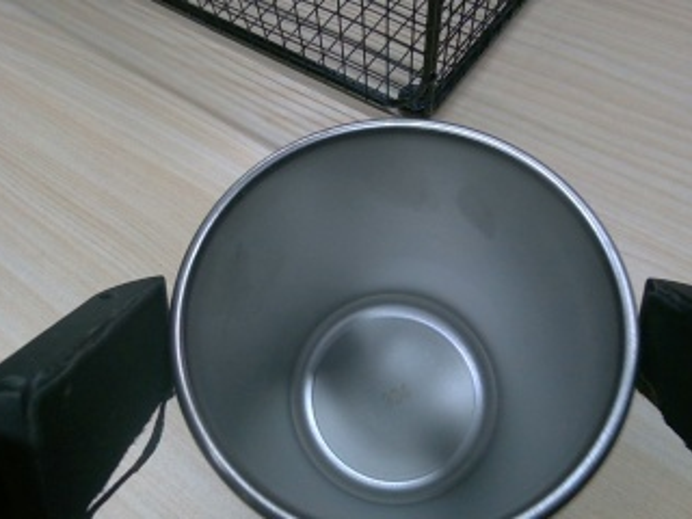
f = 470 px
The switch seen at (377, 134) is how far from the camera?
There isn't a switch in this view.
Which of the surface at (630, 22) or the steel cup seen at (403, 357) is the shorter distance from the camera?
The steel cup seen at (403, 357).
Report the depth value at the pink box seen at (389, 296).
I can't see the pink box here.
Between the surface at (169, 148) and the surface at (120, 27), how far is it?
Roughly 11.0cm.
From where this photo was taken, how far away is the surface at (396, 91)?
Roughly 24.4cm.
